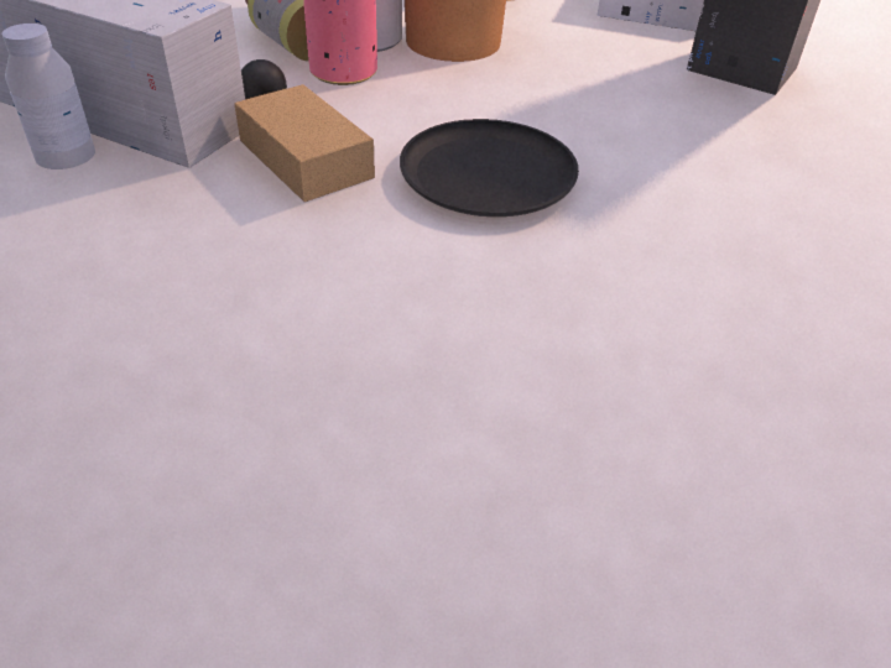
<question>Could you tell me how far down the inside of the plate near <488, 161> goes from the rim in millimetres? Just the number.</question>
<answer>10</answer>
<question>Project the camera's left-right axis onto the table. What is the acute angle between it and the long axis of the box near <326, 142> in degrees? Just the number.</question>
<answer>54</answer>
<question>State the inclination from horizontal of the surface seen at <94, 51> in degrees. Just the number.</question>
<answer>90</answer>
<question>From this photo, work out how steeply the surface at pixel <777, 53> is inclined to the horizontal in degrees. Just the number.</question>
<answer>90</answer>
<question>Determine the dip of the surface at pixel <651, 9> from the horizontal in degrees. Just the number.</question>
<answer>90</answer>
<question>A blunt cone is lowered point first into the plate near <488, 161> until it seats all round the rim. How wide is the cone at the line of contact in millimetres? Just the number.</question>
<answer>138</answer>
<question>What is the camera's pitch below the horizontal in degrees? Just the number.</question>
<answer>43</answer>
